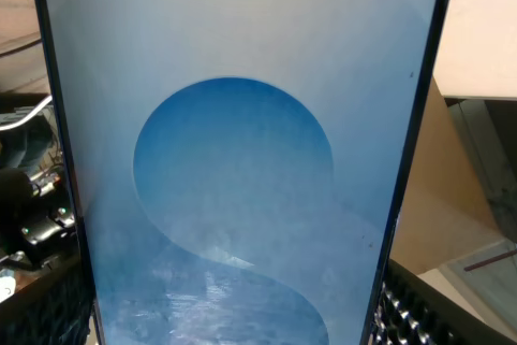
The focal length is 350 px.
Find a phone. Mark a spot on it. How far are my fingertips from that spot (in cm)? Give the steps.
Where the fingertips would meet: pixel (231, 275), depth ≈ 9.5 cm
Phone: pixel (240, 67), depth ≈ 6.9 cm
Ahead = object depth − fingertip depth = 6.9 − 9.5 = -2.6 cm
Right of the fingertips ≈ 0.2 cm
Down from the fingertips ≈ -5.0 cm
Total distance = √(ahead² + right² + down²) = √((-2.6)² + 0.2² + (-5.0)²) = 5.6 cm
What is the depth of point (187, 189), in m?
0.08
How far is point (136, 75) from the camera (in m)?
0.07
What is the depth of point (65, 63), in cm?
7.0
